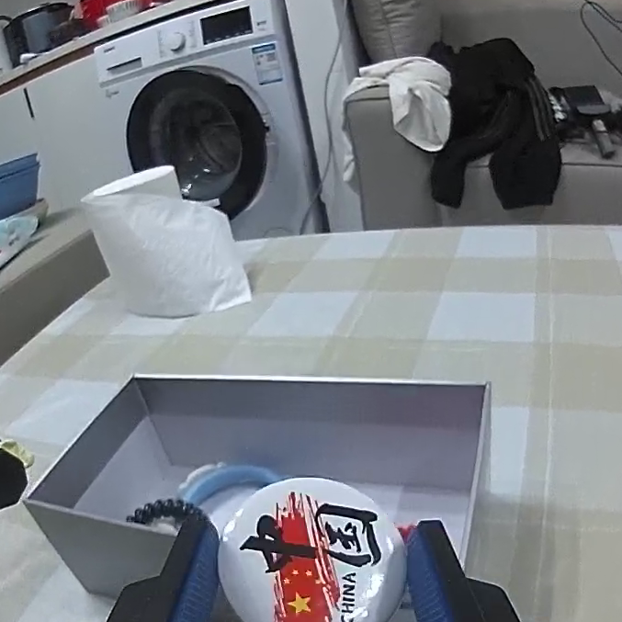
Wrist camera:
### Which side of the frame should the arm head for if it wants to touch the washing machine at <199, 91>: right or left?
Left

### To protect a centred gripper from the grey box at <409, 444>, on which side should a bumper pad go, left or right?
Right

